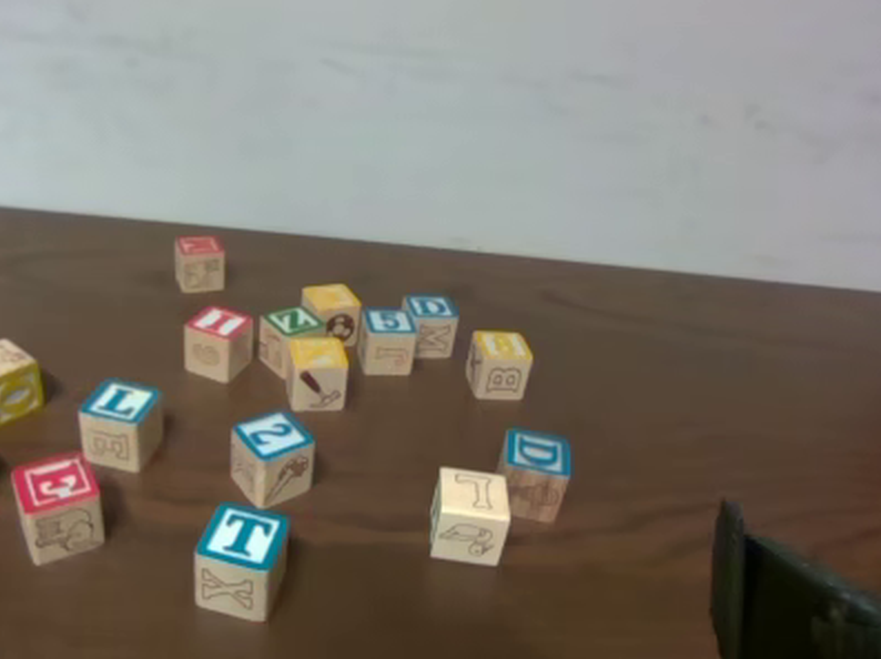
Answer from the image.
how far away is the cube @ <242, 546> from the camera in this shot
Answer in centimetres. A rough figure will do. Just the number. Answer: 28
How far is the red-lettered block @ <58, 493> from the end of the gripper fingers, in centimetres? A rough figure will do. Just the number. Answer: 23
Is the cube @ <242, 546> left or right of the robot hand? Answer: left
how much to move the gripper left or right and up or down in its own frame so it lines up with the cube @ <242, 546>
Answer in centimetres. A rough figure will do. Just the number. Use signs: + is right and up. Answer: (-4, -12)
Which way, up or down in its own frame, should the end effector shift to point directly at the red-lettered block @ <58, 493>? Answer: down
